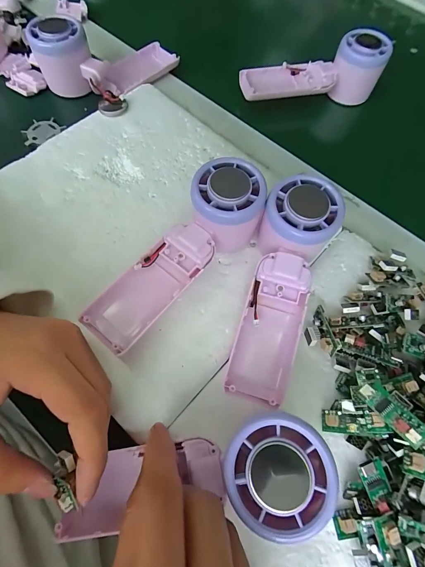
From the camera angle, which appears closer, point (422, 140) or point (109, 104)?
point (109, 104)

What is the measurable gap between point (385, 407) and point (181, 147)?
27.8cm

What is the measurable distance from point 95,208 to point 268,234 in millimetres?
156

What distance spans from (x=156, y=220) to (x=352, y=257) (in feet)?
0.58

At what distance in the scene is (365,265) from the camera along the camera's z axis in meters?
0.26

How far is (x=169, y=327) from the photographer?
22.7 centimetres

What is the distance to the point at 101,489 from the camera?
192 mm

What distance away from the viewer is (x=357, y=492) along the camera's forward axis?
0.618ft

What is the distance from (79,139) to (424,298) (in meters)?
0.35

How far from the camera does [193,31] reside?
0.69 m

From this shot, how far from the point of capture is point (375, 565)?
0.17 m

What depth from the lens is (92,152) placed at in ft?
0.95

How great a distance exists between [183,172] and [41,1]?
338 millimetres

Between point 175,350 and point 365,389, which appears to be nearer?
point 365,389

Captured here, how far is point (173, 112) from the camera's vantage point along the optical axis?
31.7 centimetres

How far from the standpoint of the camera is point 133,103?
317 mm

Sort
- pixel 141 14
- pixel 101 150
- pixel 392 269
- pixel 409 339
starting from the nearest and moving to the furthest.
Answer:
pixel 409 339 < pixel 392 269 < pixel 101 150 < pixel 141 14

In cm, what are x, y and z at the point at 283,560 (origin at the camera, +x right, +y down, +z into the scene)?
(4.3, 16.7, 17.9)

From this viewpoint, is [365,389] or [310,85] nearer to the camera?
[365,389]

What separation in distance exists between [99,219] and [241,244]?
5.02 inches

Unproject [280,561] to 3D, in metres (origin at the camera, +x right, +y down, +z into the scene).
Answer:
(0.041, 0.168, 0.179)

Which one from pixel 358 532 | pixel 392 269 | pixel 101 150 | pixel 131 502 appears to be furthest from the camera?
pixel 101 150

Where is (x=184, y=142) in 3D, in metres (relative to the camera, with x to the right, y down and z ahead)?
(-0.028, -0.142, 0.300)
